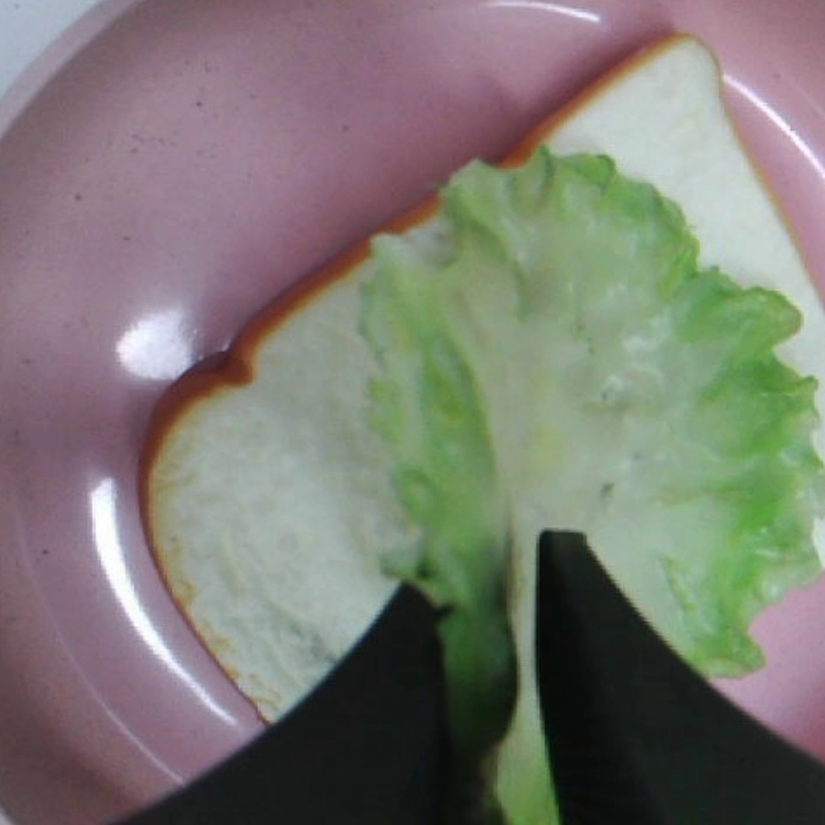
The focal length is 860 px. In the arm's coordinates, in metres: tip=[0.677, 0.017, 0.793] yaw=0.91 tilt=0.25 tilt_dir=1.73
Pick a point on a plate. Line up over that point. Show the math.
Plate: at (199, 145)
Going straight down, the gripper lands at: (446, 472)
Offset right in the picture ≈ -0.045 m
Offset up in the picture ≈ 0.064 m
Picture right, in the arm's axes = (cos(yaw), sin(yaw)) = (cos(0.91), sin(0.91)) = (0.614, 0.790)
Picture up, in the arm's axes = (-sin(yaw), cos(yaw)) = (-0.790, 0.614)
Move = offset right × picture right + offset up × picture up = -0.045 × (0.614, 0.790) + 0.064 × (-0.790, 0.614) = (-0.078, 0.004) m
Target = tip + move = (0.677, 0.017) + (-0.078, 0.004) = (0.599, 0.021) m
Distance to move = √((-0.078)² + 0.004²) = 0.078 m
Lined up already (within 0.02 m)? 0.078 ≥ 0.02, so no
